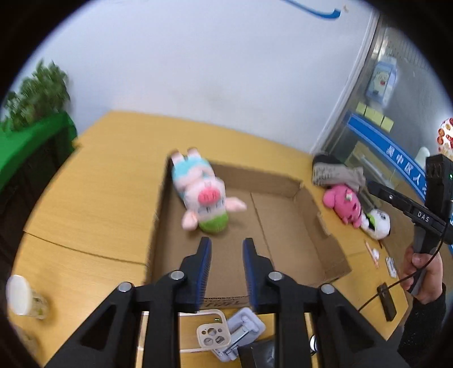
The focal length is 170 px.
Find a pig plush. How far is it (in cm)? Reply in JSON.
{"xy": [202, 192], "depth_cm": 32.6}
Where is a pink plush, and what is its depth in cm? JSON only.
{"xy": [344, 203], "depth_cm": 59.5}
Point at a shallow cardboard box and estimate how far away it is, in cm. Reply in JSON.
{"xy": [286, 235], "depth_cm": 45.1}
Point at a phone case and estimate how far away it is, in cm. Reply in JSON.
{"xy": [210, 331], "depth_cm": 21.8}
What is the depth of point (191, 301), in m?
0.064
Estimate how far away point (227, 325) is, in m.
0.229
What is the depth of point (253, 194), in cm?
53.5
